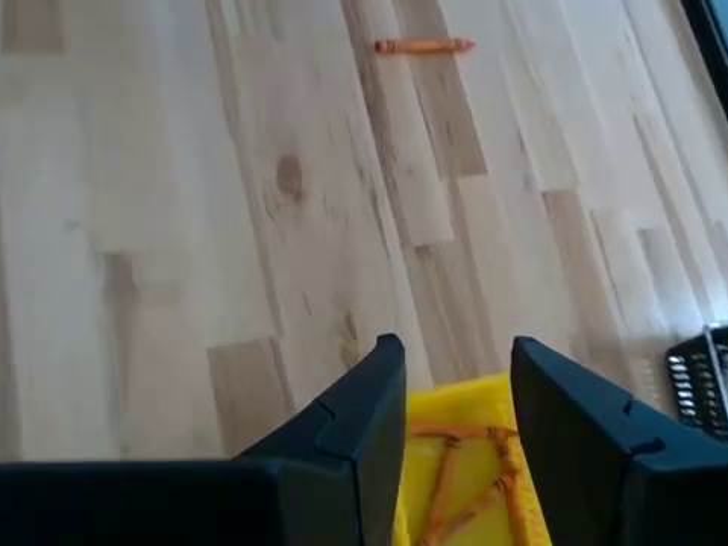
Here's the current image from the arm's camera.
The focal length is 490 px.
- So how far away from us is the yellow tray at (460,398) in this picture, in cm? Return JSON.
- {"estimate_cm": 29.4}
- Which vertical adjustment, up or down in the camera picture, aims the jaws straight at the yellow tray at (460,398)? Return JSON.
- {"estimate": "down"}
